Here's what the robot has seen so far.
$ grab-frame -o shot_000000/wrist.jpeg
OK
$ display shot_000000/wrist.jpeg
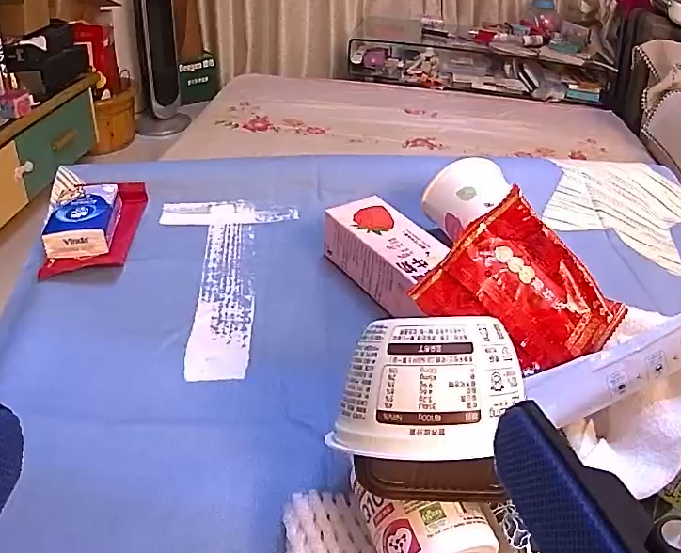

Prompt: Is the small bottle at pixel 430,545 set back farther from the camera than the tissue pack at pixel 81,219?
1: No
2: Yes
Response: 1

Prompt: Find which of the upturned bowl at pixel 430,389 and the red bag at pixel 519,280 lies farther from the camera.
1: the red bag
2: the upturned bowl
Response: 1

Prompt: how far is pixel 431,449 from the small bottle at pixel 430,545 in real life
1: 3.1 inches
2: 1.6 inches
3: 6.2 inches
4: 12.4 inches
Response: 2

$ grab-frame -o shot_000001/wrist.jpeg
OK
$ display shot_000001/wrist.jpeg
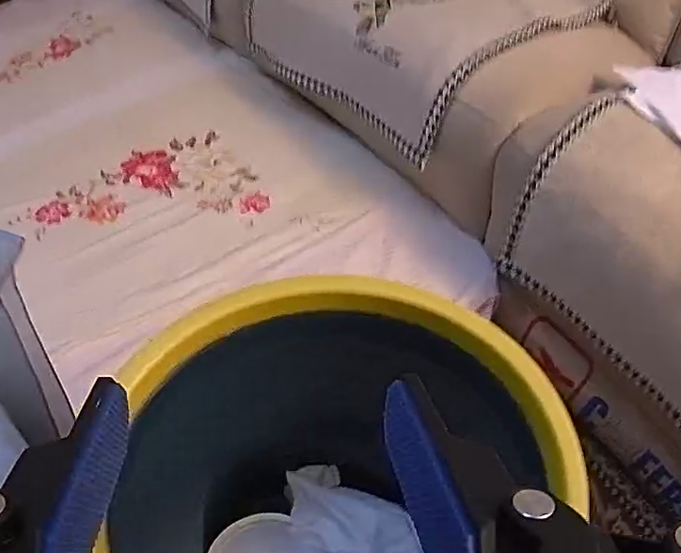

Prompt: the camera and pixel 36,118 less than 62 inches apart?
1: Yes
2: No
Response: 1

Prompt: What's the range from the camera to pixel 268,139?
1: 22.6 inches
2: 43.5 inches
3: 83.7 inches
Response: 2

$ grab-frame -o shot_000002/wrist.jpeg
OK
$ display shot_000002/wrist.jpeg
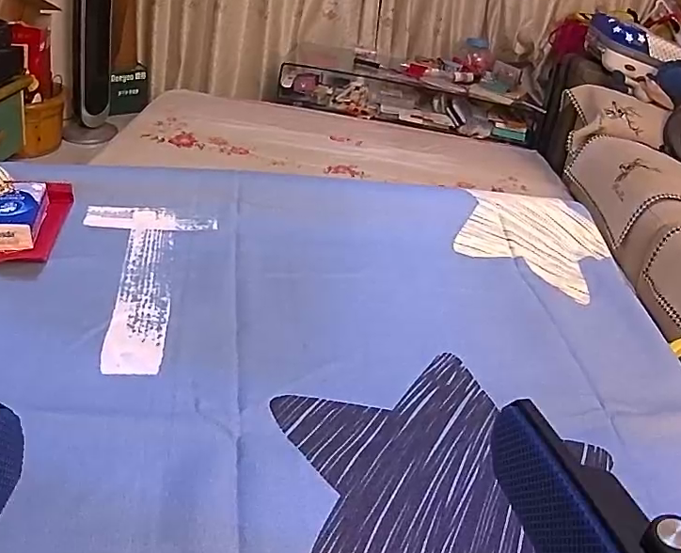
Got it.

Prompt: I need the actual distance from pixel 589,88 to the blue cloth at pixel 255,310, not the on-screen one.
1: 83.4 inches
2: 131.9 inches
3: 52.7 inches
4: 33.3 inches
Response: 1

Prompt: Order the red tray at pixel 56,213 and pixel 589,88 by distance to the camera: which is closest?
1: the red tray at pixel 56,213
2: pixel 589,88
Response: 1

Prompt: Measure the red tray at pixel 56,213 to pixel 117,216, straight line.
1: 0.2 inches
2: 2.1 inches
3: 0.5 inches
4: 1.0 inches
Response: 2

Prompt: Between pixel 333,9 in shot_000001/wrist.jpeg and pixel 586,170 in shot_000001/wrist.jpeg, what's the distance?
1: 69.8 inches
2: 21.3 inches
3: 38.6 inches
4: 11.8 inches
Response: 2

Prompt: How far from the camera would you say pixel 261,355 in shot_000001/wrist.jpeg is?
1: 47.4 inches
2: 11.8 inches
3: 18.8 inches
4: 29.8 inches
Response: 2

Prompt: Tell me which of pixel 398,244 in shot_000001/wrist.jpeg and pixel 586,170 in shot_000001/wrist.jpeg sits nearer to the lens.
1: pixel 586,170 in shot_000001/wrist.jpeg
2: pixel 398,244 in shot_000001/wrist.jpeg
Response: 1

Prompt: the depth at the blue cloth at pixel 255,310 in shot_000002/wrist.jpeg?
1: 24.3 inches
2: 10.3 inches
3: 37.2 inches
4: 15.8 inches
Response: 4

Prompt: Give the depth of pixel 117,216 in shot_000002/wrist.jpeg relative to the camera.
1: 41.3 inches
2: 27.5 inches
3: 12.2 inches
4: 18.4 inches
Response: 4

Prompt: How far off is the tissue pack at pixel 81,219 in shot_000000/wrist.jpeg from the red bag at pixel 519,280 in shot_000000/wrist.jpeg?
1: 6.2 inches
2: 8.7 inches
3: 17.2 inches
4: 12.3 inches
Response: 4

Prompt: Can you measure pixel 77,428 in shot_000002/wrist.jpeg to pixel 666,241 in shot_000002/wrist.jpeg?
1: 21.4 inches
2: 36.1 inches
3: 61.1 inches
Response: 3

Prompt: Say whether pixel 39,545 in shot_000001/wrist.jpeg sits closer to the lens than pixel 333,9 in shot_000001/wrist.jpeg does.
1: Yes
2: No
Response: 1

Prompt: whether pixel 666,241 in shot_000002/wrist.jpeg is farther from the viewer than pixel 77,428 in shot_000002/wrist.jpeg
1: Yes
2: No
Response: 1

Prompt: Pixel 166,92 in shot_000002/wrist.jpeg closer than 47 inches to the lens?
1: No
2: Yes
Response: 1

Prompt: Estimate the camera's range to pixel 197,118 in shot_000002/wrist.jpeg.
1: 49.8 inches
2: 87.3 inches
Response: 2

